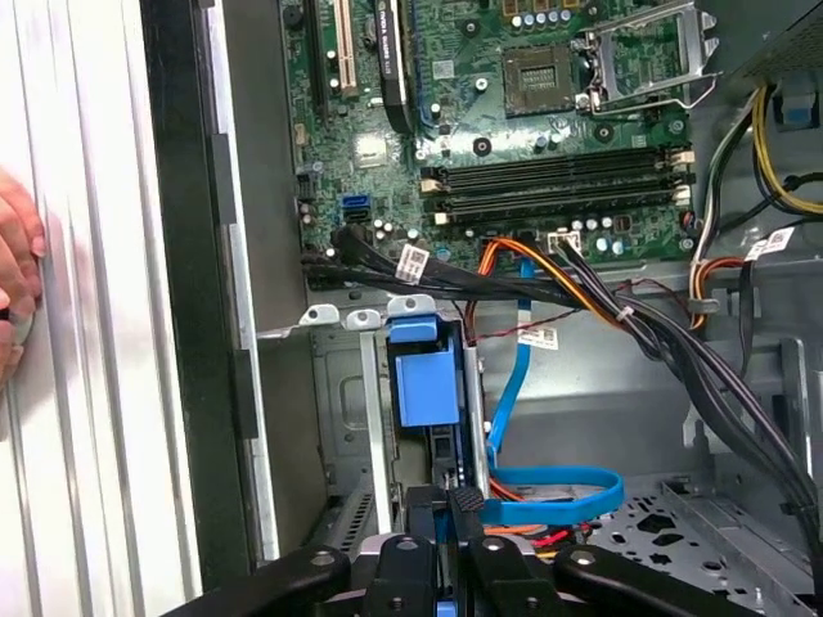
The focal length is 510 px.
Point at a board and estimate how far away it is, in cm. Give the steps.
Pixel: (350, 153)
Endpoints: (293, 133), (687, 133)
Size in pixels = 687 - 293 = 394 px
True size ≈ 24.6 cm
Depth = focal length * true size / size in pixels = 510 * 24.6 / 394 = 31.8 cm
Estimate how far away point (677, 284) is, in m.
0.320
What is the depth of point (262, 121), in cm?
27.0
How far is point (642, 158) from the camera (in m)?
0.307
